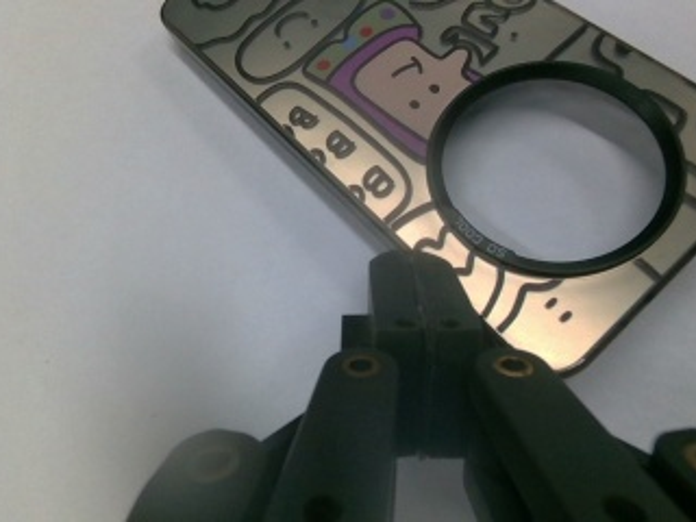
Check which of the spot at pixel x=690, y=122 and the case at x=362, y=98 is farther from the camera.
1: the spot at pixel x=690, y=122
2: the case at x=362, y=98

2

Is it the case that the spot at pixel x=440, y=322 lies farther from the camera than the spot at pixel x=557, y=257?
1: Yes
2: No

2

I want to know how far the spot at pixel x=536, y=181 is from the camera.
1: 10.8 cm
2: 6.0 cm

1

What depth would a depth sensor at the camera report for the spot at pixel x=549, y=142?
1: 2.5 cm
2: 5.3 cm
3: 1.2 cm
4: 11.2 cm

4

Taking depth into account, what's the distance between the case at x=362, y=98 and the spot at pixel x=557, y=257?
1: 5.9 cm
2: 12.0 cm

1

